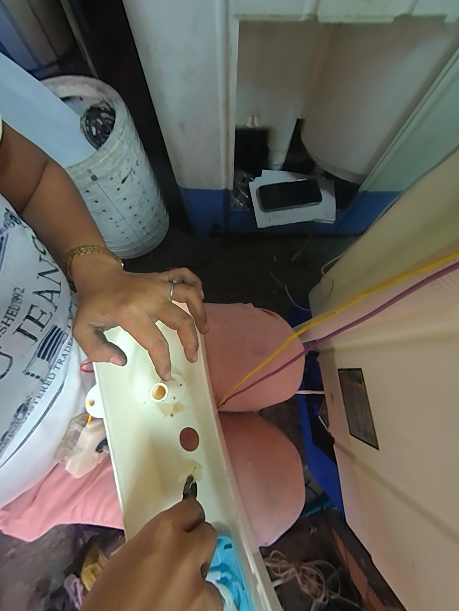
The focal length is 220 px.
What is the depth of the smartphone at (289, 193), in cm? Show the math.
Edges: (258, 200), (320, 190)
True span across the view: about 17.0 cm
Span in the image = sqrt((320 - 258)^2 + (200 - 190)^2) = 63 px
Depth = focal length * true span / span in the image = 220 * 17.0 / 63 = 59.4 cm
